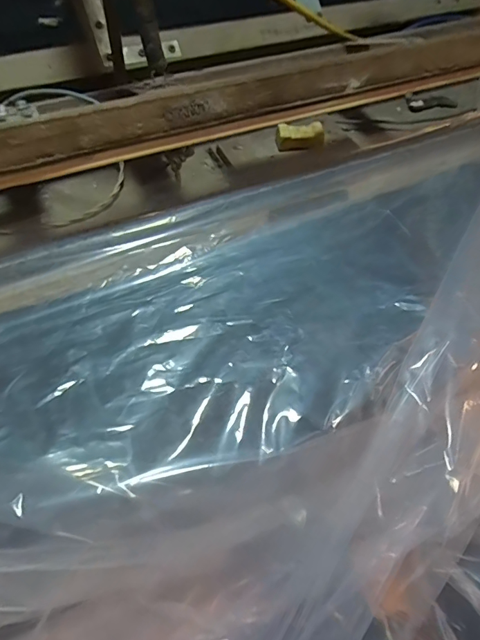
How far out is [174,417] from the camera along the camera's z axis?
29.9 centimetres

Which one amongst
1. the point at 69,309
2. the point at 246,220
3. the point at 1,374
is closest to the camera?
the point at 1,374

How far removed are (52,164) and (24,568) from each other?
0.846 ft

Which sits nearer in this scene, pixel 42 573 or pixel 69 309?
pixel 42 573

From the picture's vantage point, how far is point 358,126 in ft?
1.658

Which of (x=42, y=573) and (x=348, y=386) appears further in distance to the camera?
(x=348, y=386)

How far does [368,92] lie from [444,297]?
19.4 centimetres

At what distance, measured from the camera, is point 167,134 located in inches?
12.57

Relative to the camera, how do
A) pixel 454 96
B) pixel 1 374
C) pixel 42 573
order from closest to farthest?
pixel 42 573, pixel 1 374, pixel 454 96

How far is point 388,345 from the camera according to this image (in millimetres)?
336

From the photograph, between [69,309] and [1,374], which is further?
[69,309]

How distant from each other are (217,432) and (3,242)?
0.850 ft

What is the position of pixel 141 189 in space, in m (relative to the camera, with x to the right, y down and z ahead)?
(-0.099, -0.131, 0.419)

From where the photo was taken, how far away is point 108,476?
265 mm

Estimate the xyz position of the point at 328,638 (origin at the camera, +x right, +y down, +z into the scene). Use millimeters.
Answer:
(60, 216, 282)

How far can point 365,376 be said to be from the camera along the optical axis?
1.027 ft

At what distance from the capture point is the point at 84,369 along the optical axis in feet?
0.992

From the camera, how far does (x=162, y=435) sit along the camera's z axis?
0.289 m

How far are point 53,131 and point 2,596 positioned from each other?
290 millimetres

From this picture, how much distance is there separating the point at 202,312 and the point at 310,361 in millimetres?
96

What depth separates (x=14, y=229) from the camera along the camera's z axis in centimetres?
38.5

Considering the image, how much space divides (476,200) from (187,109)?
1.012 feet

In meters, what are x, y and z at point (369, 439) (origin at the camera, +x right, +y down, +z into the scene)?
(0.097, 0.089, 0.312)
